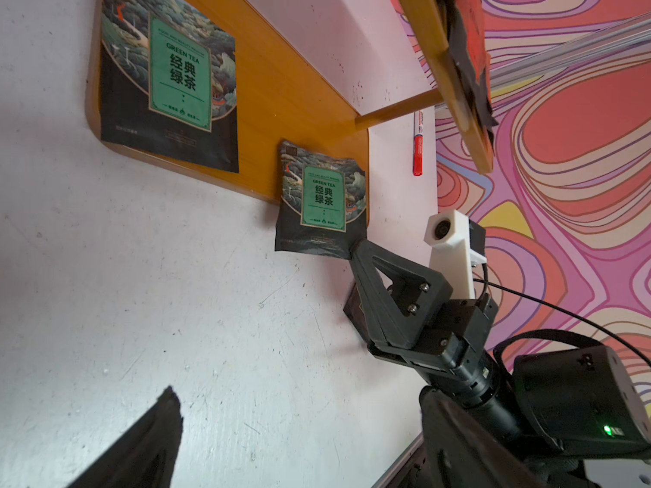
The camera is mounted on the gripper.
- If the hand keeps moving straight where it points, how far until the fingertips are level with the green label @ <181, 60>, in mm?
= 131
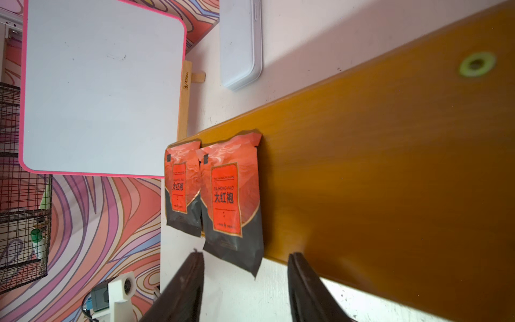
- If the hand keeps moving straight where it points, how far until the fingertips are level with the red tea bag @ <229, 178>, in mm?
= 54
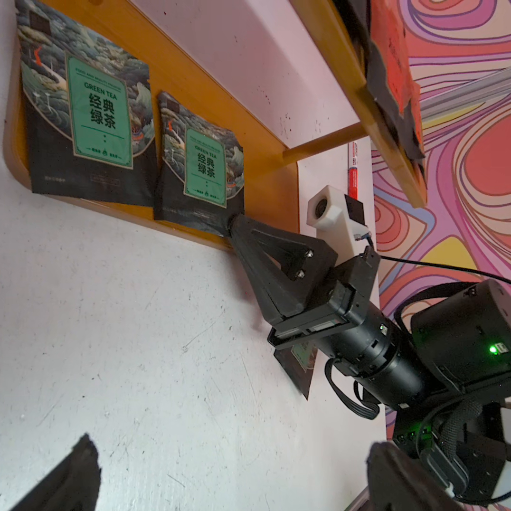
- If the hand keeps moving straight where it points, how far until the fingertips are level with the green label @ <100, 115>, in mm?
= 137
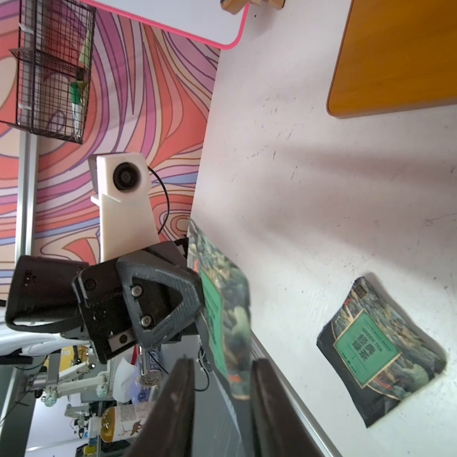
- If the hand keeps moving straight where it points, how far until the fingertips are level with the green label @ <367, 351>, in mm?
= 85
